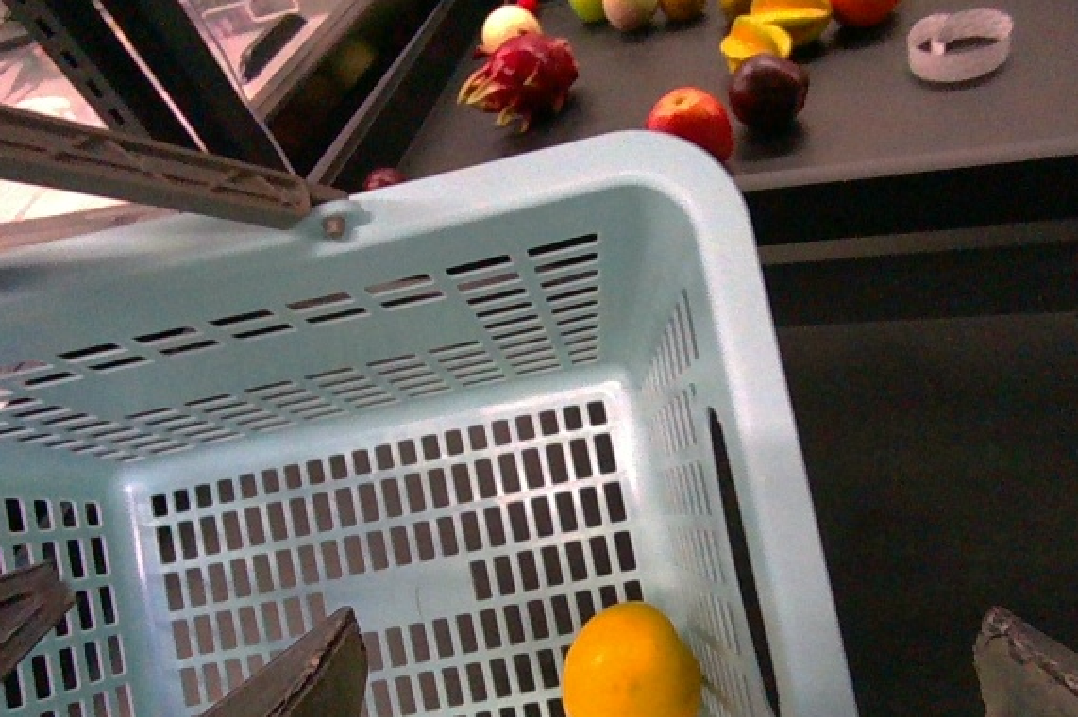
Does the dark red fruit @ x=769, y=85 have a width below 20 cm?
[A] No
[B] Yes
[B]
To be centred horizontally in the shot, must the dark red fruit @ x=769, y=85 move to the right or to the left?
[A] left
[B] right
[A]
